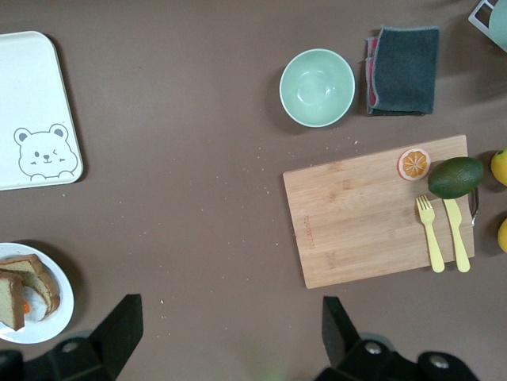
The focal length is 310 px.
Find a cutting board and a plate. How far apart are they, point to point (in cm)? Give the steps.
Cutting board: at (379, 209), depth ~ 56.8 cm
Plate: at (55, 321), depth ~ 63.4 cm
Difference in the image plane ~ 69.0 cm
Depth difference = 63.4 - 56.8 = 6.6 cm
Straight-line distance = sqrt(difference in the image plane**2 + depth difference**2) = sqrt(69.0**2 + 6.6**2) = 69.3 cm
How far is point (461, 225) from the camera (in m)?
0.568
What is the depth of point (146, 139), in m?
0.568
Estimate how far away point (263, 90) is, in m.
0.542
